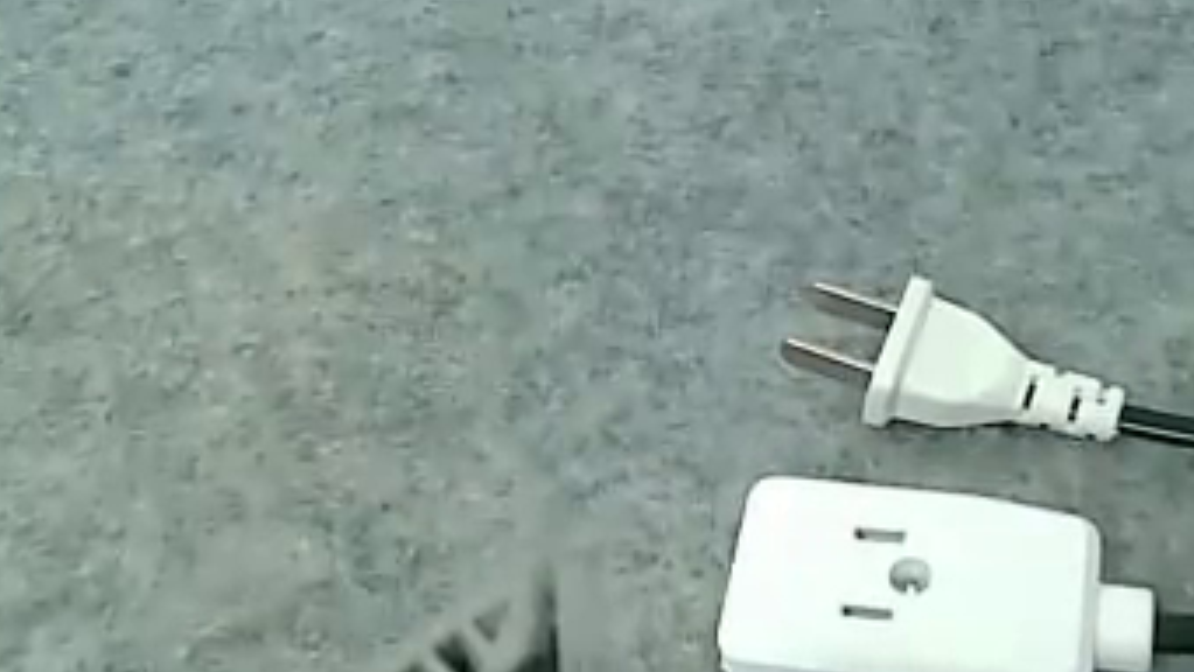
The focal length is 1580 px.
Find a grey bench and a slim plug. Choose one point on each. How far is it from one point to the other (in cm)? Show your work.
Grey bench: at (138, 204), depth ≈ 30.1 cm
Slim plug: at (926, 358), depth ≈ 25.1 cm
Offset across the image ≈ 14.6 cm
Depth offset = 30.1 - 25.1 = 5.0 cm
Total distance = √(offset across the image² + depth offset²) = √(14.6² + 5.0²) = 15.4 cm
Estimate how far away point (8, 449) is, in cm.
26.7
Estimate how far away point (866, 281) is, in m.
0.28
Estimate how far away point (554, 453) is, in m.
0.26
